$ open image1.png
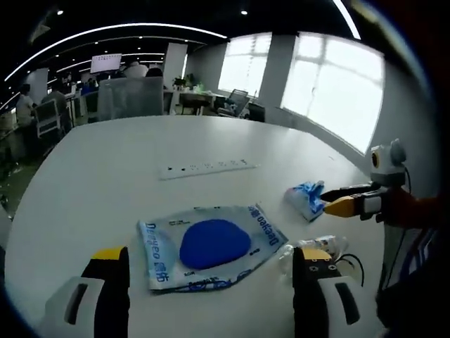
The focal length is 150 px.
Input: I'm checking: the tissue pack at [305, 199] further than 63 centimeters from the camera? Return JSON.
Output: {"result": false}
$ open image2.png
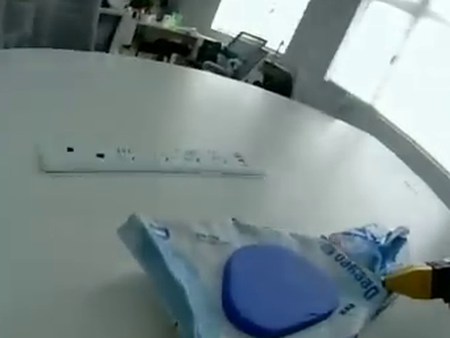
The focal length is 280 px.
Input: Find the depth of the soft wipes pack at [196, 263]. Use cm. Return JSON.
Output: {"result_cm": 15.2}
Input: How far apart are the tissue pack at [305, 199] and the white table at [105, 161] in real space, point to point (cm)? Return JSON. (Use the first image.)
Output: {"result_cm": 55.3}
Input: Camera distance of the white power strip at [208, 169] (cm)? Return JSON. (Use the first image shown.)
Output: {"result_cm": 38.3}
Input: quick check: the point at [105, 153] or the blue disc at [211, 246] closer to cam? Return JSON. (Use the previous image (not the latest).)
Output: {"result": "blue disc at [211, 246]"}
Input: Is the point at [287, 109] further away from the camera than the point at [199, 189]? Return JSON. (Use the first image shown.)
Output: {"result": true}
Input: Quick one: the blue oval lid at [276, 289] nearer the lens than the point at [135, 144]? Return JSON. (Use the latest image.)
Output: {"result": true}
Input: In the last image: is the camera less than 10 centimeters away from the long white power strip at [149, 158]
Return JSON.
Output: {"result": false}
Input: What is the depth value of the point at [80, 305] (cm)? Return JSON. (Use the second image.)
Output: {"result_cm": 14.2}
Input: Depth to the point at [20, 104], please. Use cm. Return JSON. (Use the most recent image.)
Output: {"result_cm": 31.5}
